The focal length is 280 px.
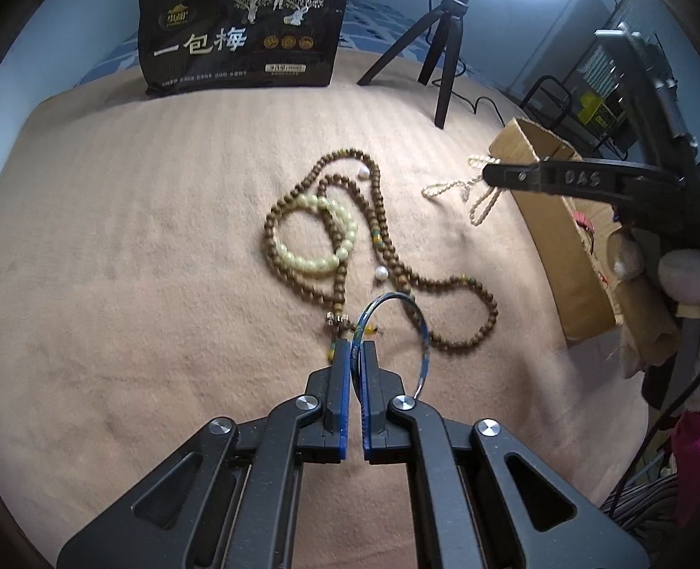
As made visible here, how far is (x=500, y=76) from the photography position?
134.8 cm

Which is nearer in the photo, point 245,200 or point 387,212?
point 245,200

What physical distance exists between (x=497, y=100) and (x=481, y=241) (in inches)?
17.29

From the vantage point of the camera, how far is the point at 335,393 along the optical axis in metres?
0.086

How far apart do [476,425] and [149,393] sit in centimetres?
16.1

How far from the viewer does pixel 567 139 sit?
4.668 feet

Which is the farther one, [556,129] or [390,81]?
[556,129]

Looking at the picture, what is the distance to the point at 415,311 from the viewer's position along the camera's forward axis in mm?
173

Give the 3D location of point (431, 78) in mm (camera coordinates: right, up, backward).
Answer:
(139, 351, -361)

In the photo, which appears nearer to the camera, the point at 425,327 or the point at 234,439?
the point at 234,439

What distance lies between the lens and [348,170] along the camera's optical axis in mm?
216

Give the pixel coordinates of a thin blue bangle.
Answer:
[419,329]

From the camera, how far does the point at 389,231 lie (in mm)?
200

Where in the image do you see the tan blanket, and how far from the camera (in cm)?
[128, 263], 14.1 cm

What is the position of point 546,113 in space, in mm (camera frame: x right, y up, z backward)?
(1674, 1446, -1558)

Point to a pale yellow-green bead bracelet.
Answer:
(318, 263)

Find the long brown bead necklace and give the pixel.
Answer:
[384,228]

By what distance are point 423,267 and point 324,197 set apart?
0.089 metres

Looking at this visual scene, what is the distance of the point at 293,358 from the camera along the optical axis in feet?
0.488

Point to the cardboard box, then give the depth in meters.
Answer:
(544,245), 0.228 meters

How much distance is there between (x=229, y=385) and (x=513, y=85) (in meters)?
2.397

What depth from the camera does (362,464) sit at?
133mm
